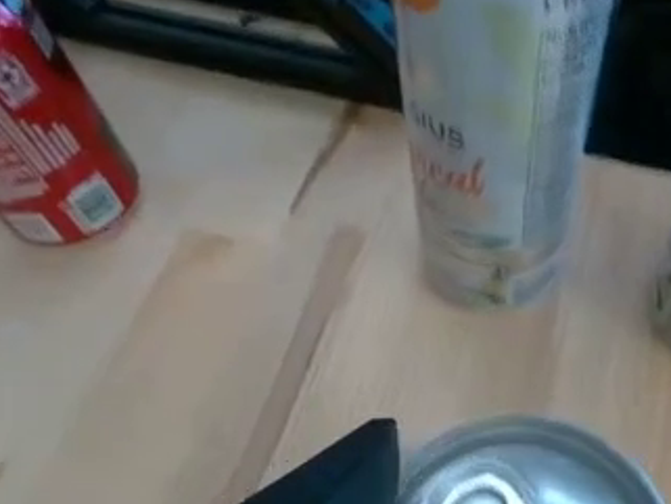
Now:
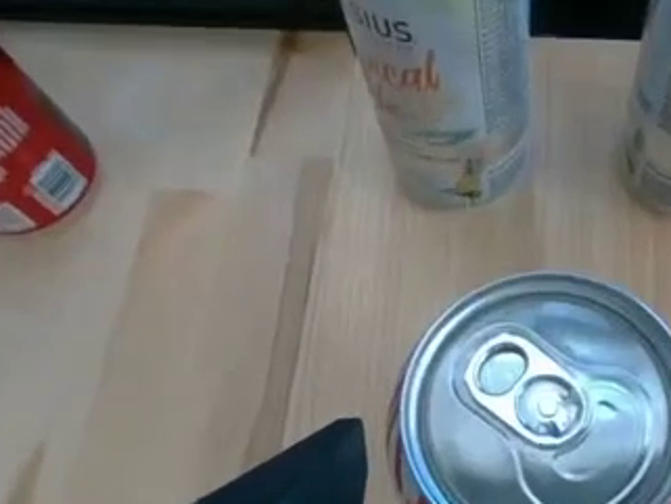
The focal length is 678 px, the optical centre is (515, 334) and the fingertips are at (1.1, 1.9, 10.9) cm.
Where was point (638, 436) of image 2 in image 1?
out of view
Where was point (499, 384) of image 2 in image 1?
out of view
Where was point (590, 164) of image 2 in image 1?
[620, 288]
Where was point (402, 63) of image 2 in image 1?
[449, 165]
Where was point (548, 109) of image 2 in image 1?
[589, 227]
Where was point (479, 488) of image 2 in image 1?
out of view
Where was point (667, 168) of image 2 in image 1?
out of view
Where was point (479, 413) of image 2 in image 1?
out of view
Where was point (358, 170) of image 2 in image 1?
[388, 248]
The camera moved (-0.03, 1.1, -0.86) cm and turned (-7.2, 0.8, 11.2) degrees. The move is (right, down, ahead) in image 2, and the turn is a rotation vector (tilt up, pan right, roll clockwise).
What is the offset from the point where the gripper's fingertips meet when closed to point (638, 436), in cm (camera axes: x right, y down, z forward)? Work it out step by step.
In image 1: out of view, so can't triangulate
Depth by eye ≈ 12.2 cm
Right of the camera = (x − centre x) × depth ÷ focal length = (638 − 515) × 12.2 ÷ 678 = 2.2 cm
Down from the camera = (y − centre y) × depth ÷ focal length = (436 − 334) × 12.2 ÷ 678 = 1.8 cm
From the fingertips = (right, down, depth) − fingertips = (2.2, 1.8, 12.2) − (1.1, 1.9, 10.9) = (1.1, -0.1, 1.3) cm
If I closed now, would that point be between the fingertips? maybe
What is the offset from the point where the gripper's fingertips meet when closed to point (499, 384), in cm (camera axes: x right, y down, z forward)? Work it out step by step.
In image 1: out of view, so can't triangulate
Depth by eye ≈ 12.6 cm
Right of the camera = (x − centre x) × depth ÷ focal length = (499 − 515) × 12.6 ÷ 678 = -0.3 cm
Down from the camera = (y − centre y) × depth ÷ focal length = (384 − 334) × 12.6 ÷ 678 = 0.9 cm
From the fingertips = (right, down, depth) − fingertips = (-0.3, 0.9, 12.6) − (1.1, 1.9, 10.9) = (-1.4, -1.0, 1.7) cm
If I closed now, would that point be between the fingertips? no
